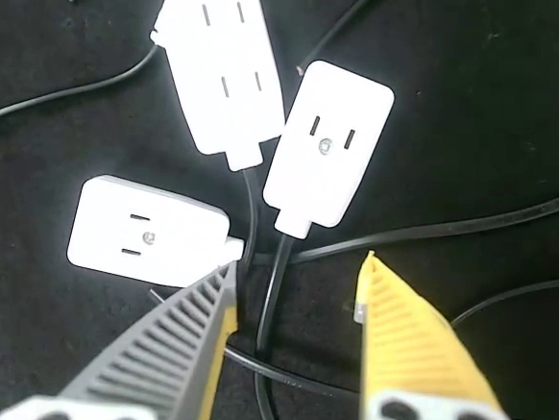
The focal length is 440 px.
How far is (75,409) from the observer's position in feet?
0.23

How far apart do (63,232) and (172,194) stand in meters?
0.04

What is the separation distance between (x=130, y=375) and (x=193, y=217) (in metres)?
0.07

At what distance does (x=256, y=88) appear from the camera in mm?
137

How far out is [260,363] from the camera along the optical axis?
0.528 feet

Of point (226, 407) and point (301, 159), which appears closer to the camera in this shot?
point (301, 159)

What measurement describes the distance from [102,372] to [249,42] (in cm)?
10.1

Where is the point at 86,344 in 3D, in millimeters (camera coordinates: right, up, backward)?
(-74, -51, -166)

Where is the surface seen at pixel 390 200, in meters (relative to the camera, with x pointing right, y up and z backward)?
(0.041, 0.004, -0.162)

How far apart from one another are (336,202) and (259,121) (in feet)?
0.12

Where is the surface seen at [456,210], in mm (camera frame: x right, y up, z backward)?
(65, 0, -163)

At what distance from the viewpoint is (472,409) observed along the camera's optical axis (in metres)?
0.07

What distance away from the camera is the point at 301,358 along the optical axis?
0.553 feet

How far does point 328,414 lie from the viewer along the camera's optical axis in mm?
172

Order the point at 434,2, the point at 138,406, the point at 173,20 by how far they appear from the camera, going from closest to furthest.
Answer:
1. the point at 138,406
2. the point at 173,20
3. the point at 434,2

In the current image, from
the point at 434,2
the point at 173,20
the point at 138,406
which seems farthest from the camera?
the point at 434,2

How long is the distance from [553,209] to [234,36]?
0.13 meters

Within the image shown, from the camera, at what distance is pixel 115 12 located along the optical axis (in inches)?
5.97

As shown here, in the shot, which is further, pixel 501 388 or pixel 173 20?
pixel 501 388

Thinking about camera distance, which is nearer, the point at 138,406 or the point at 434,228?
the point at 138,406

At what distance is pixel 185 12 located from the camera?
0.422 feet

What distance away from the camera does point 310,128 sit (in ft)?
0.46

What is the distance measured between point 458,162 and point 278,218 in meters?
0.07
